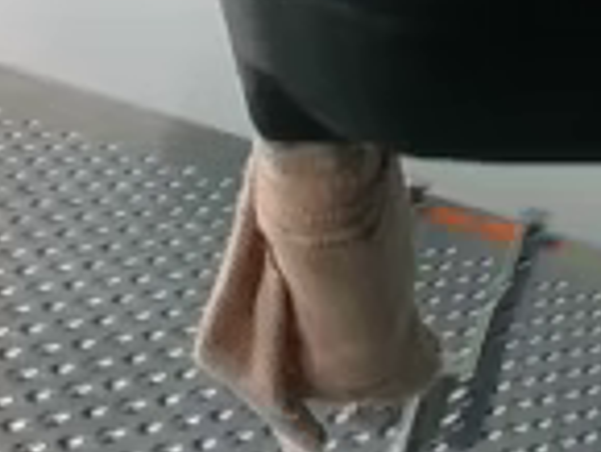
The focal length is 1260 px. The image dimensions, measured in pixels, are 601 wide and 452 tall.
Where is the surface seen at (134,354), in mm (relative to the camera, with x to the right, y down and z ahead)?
(-63, 50, 503)

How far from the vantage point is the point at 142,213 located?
61.6 centimetres

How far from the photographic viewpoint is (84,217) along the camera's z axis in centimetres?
60.0

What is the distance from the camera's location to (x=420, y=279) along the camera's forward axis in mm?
613

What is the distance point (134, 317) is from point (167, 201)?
0.113m

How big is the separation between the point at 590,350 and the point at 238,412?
0.192m

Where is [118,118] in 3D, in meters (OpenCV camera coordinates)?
(-0.097, -0.058, 0.712)

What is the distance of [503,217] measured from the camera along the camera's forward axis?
704 mm

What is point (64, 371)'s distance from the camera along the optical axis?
1.594 feet

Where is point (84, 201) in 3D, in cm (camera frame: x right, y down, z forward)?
(-9.9, -1.1, 61.4)

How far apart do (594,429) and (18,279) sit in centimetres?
24.4

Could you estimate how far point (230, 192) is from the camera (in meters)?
0.659

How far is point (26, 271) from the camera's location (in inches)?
21.49

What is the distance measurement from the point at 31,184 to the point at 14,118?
7.6cm

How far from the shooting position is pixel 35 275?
543 millimetres

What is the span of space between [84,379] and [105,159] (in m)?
0.202

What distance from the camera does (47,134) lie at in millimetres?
673
